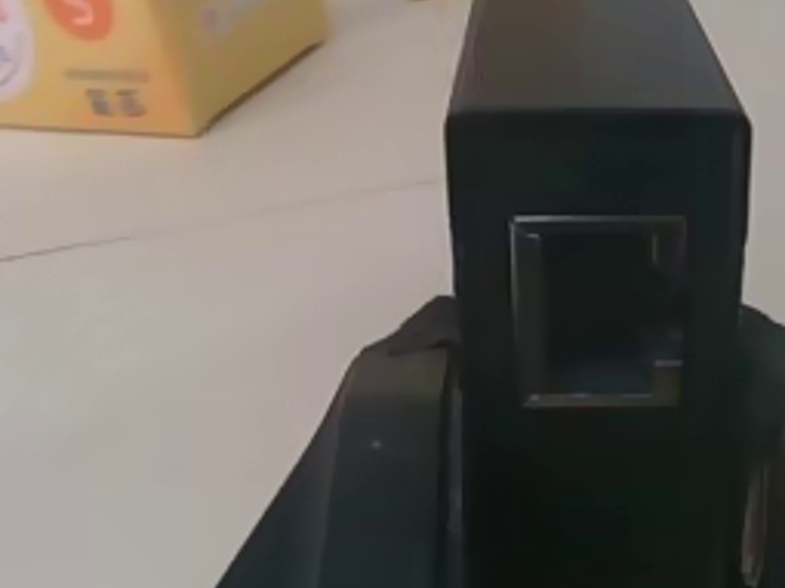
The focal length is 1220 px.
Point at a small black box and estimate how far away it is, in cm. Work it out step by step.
Location: (598, 146)
Edges: (463, 378), (737, 378)
Apparent size = 737 - 463 = 274 px
Physical size ≈ 1.8 cm
Distance from the camera = focal length · physical size / apparent size = 1220 · 1.8 / 274 = 8.0 cm
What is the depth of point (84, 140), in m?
0.290
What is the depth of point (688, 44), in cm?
8.9
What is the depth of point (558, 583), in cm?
8.5
